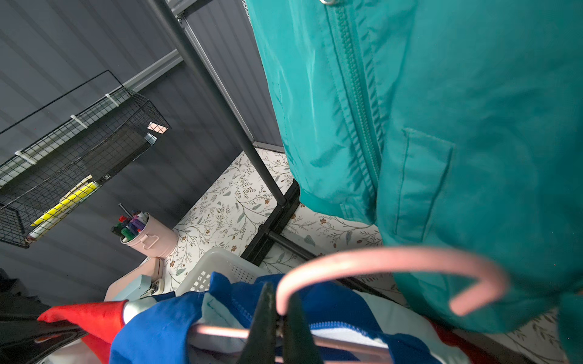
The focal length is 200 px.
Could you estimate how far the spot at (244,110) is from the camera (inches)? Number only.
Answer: 30.3
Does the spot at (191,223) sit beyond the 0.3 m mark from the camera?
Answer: Yes.
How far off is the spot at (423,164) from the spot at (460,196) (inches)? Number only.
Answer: 1.0
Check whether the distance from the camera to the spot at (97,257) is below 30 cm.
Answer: No.
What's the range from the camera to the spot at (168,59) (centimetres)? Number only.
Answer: 61.3
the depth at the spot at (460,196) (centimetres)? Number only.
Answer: 11.5
